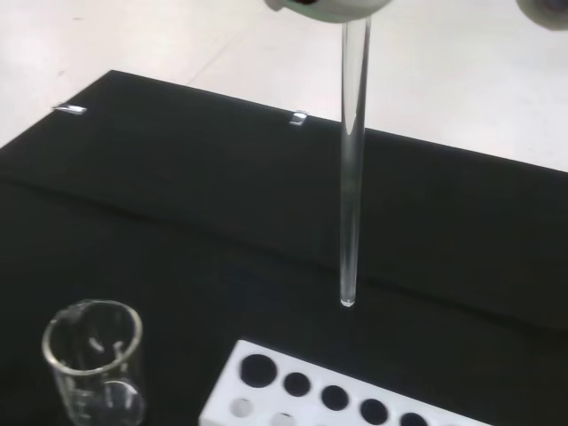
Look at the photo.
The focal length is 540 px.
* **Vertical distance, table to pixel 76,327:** 8 cm
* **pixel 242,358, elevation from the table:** 8 cm
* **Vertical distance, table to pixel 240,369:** 8 cm
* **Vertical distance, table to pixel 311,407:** 8 cm
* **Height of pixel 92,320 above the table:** 8 cm
